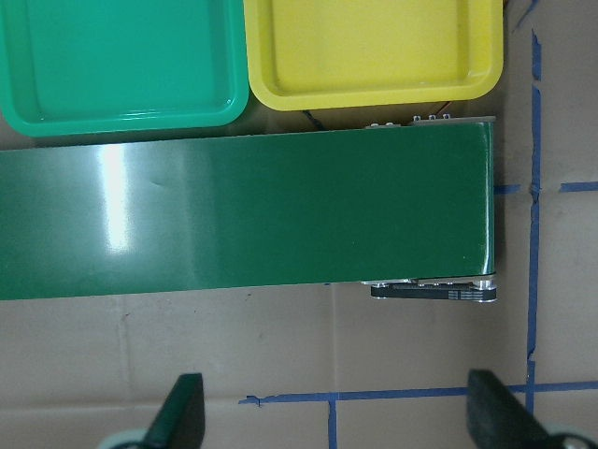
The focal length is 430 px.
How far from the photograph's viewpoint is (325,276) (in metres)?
0.431

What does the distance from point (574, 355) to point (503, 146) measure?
0.267m

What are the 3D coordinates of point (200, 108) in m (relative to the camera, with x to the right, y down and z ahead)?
(-0.115, -0.126, 0.478)

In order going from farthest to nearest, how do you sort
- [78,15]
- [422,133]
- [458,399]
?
1. [458,399]
2. [78,15]
3. [422,133]

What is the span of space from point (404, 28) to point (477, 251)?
0.823 ft

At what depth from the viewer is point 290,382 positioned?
0.521 m

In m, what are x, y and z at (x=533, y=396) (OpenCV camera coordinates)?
(0.279, 0.212, 0.522)

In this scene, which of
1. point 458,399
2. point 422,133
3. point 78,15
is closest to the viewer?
point 422,133

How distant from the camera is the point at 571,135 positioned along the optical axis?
48.4 centimetres

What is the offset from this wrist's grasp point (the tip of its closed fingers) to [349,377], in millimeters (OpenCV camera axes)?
(44, 127, 360)

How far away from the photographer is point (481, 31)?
0.455 meters

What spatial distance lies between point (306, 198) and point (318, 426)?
0.292 meters

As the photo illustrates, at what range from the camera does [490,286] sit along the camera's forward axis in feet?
1.442

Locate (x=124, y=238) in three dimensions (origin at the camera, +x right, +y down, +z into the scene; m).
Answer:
(-0.177, 0.017, 0.425)

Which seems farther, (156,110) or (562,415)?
(562,415)

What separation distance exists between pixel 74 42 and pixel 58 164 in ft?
0.495

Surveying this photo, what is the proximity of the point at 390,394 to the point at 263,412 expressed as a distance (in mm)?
156

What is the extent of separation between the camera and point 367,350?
1.691ft

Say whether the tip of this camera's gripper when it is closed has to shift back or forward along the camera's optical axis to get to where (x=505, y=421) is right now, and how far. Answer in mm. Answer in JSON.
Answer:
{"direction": "back", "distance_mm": 42}

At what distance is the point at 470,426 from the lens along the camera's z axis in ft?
0.471

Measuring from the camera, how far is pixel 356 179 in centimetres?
41.9

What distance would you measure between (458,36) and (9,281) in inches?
20.93

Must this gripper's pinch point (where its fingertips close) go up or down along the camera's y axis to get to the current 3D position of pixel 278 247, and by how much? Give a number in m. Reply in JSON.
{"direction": "up", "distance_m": 0.035}

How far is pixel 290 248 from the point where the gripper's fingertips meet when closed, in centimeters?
27.1

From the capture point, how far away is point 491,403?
12.7 cm

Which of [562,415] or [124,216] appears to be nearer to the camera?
[124,216]
